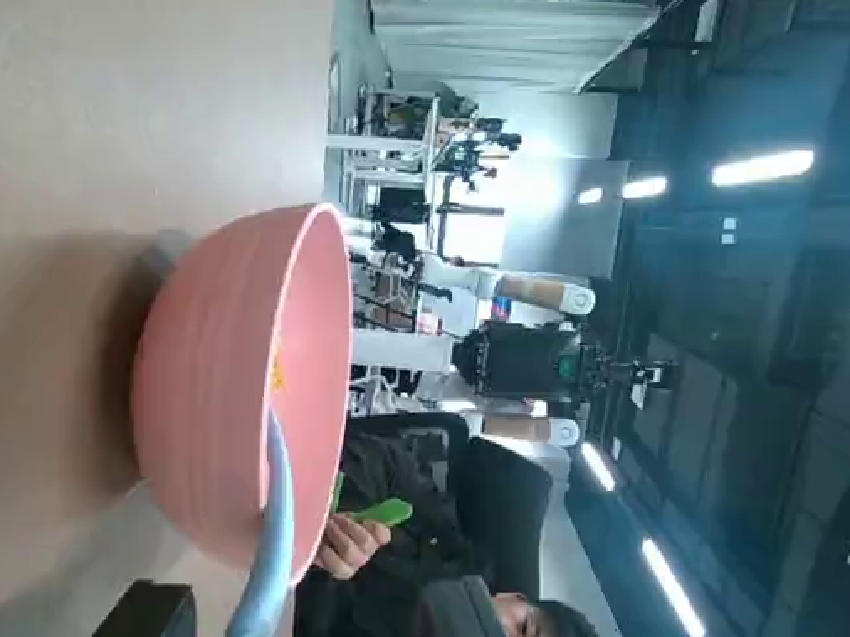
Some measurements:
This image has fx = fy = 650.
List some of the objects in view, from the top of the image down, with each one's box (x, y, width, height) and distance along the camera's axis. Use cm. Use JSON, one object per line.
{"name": "ceiling light", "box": [712, 150, 103, 37], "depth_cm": 443.5}
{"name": "ceiling light", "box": [623, 176, 46, 24], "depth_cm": 650.4}
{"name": "pink bowl", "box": [133, 205, 218, 380], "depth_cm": 17.2}
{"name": "ceiling light", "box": [581, 442, 36, 50], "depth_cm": 674.0}

